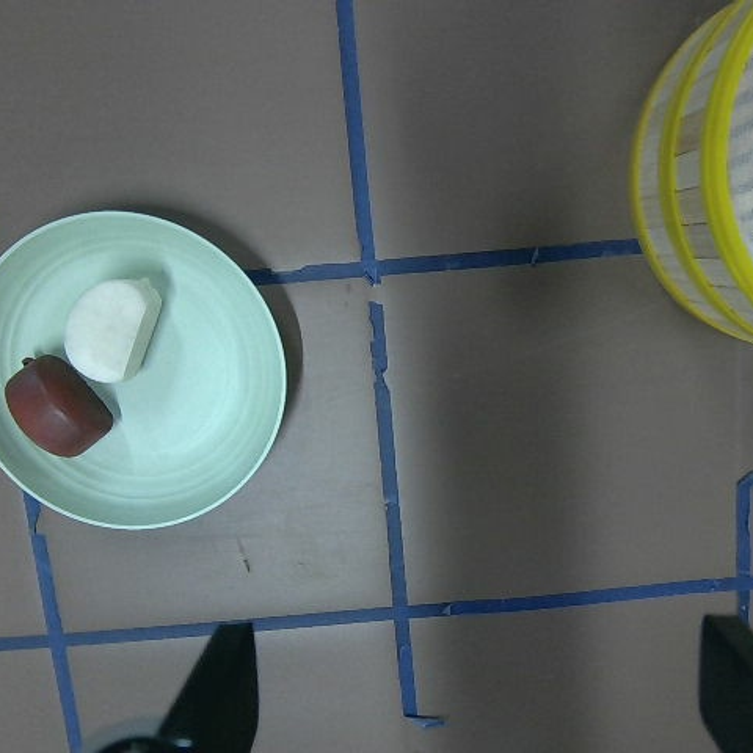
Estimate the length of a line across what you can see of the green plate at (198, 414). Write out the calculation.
Actual size ≈ 20.0 cm
Edge pixels: (123, 212), (123, 527)
Apparent size = 527 - 212 = 315 px
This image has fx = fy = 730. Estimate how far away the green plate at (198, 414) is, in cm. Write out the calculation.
Distance from the camera = focal length * actual size / apparent size = 730 * 20.0 / 315 = 46.3 cm
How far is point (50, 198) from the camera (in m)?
0.46
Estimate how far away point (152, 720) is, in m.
0.53
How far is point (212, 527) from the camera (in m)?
0.50
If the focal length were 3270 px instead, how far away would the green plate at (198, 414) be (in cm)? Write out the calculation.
Distance from the camera = focal length * actual size / apparent size = 3270 * 20.0 / 315 = 207.6 cm
